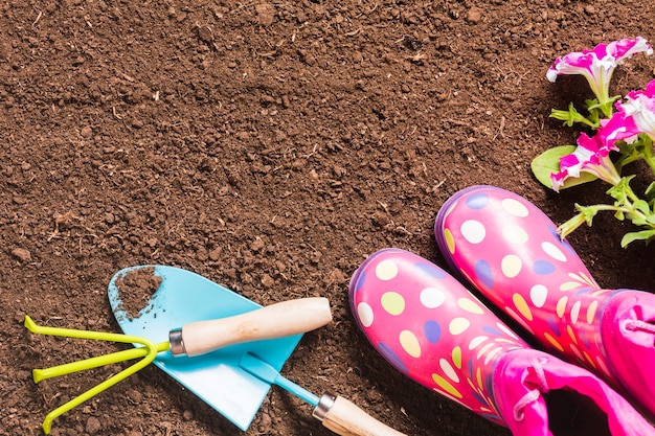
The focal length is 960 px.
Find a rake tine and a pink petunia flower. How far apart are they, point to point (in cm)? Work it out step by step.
Rake tine: at (92, 360), depth ≈ 69.5 cm
Pink petunia flower: at (599, 64), depth ≈ 72.3 cm
Gap across the image ≈ 43.6 cm
Depth gap = 72.3 − 69.5 = 2.8 cm
Straight-line distance = √(gap across the image² + depth gap²) = √(43.6² + 2.8²) = 43.7 cm
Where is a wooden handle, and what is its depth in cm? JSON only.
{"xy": [256, 324], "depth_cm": 72.3}
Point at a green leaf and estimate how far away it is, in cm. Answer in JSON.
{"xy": [554, 166], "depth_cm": 76.7}
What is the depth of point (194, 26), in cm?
77.1
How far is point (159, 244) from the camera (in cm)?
76.2
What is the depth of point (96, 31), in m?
0.768
